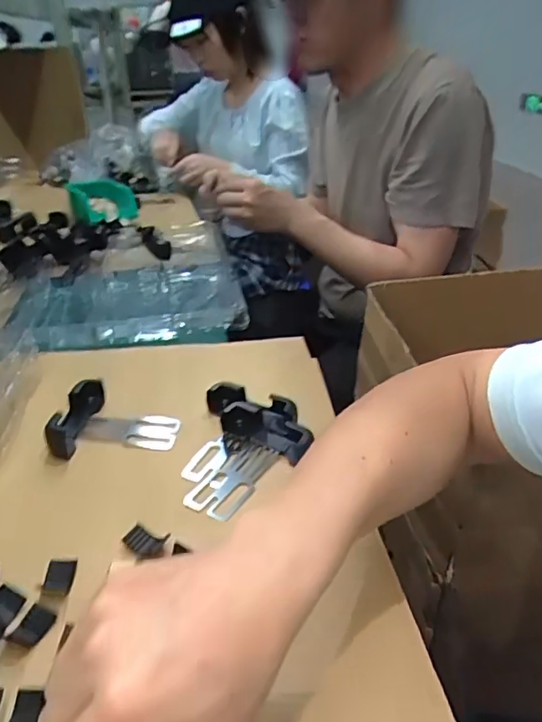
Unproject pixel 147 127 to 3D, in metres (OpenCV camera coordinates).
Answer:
(-0.323, -0.611, 1.429)

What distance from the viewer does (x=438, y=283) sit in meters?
0.837

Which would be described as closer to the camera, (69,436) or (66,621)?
(66,621)

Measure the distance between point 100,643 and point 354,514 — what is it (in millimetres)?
138

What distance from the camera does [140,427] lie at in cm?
56.0

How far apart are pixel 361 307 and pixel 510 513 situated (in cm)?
55.0

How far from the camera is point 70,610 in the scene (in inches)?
14.85

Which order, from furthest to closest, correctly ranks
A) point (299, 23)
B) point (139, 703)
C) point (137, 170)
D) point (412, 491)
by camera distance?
1. point (137, 170)
2. point (299, 23)
3. point (412, 491)
4. point (139, 703)

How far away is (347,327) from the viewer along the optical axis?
3.416ft

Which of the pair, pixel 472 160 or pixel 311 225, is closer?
pixel 472 160

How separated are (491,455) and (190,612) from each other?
259mm

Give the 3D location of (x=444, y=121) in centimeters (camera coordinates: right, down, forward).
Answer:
(25.0, -34.5, 78.7)

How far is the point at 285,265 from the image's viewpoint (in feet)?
4.929

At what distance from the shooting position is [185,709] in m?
0.215

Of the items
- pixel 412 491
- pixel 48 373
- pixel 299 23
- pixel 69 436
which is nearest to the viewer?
pixel 412 491

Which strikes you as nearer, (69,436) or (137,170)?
(69,436)

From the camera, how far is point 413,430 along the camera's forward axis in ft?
1.133

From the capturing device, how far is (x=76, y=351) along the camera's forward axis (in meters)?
0.688

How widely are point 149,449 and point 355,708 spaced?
0.290m

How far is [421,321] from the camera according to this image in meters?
0.856

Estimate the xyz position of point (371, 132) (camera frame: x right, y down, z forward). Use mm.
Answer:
(171, -389, 929)

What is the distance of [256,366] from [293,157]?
2.737 feet

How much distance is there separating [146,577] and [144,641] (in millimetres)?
33
